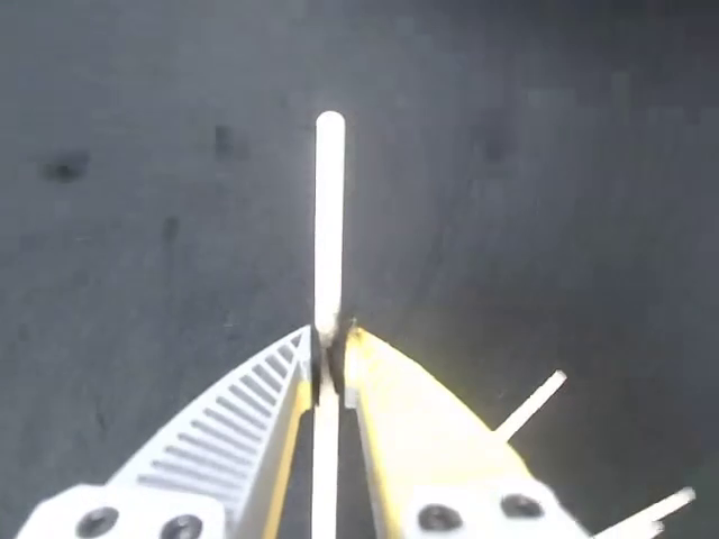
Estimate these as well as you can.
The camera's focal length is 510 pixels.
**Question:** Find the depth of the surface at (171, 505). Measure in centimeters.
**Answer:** 7.3

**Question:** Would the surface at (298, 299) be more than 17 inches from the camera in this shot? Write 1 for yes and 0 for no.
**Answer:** 0

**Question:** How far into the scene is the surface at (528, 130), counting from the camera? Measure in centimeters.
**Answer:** 23.8

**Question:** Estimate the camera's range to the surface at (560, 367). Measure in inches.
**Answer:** 9.4

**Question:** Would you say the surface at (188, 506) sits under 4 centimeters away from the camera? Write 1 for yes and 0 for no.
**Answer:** 0

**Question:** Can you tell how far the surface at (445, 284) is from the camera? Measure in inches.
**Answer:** 9.2

